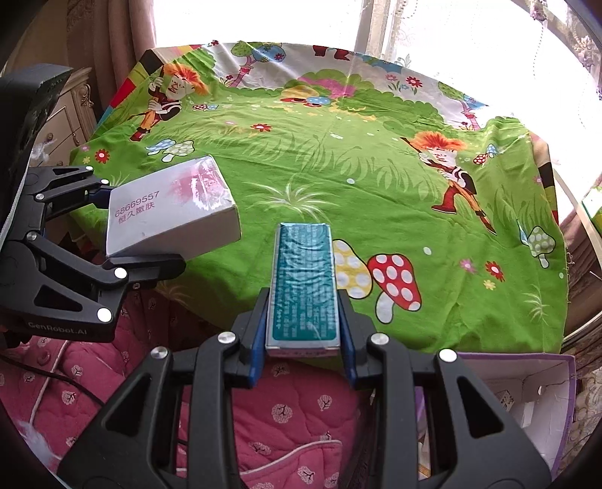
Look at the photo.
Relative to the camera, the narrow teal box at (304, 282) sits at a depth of 0.103 m.
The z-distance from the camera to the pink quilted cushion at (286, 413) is 0.156 m.
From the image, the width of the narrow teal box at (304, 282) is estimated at 0.030 m.
